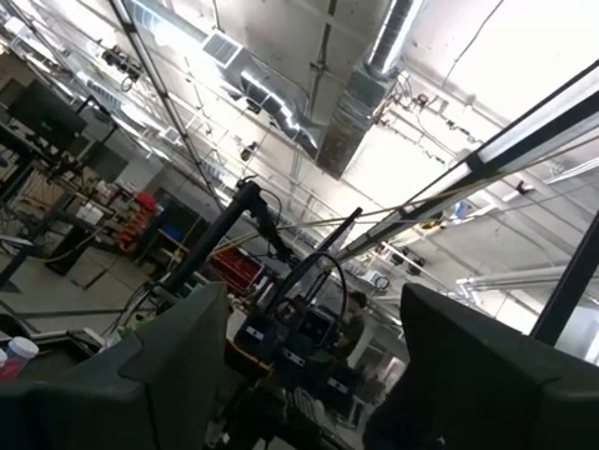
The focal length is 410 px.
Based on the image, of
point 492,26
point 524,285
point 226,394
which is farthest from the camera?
point 524,285

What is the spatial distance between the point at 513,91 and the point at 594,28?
0.51 metres

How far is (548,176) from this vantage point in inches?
104.40

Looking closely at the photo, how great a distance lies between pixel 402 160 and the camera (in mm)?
3332

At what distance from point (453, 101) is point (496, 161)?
693 millimetres

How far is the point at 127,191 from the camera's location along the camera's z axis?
4.20 m

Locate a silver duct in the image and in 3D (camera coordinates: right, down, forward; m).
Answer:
(368, 81), at (0.393, -0.817, 2.339)

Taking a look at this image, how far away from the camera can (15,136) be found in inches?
118.70

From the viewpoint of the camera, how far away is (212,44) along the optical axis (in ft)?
10.00

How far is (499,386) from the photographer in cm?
6.8

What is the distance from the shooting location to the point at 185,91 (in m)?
4.34

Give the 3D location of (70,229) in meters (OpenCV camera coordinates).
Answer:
(-2.002, 0.039, 3.416)

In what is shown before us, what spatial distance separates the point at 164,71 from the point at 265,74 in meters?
1.70

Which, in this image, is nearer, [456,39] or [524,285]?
[456,39]

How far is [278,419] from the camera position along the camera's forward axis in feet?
2.38

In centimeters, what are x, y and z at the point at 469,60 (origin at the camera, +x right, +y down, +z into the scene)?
(90.8, -87.8, 220.5)

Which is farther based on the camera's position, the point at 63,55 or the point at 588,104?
the point at 63,55

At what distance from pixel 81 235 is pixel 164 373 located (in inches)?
152.04
